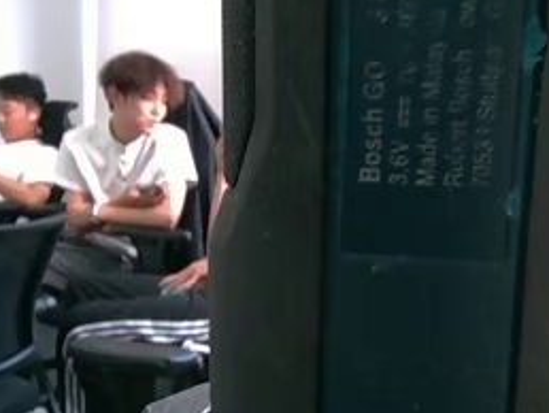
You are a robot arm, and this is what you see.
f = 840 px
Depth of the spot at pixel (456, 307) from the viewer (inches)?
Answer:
approx. 2.5 inches
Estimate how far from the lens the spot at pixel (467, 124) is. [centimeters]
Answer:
approx. 6.2 centimeters
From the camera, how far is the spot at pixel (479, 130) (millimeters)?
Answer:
approx. 62 millimeters
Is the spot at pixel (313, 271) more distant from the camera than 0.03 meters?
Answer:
yes
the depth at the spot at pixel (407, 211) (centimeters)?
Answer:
approx. 6.3 centimeters
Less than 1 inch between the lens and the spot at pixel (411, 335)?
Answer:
no
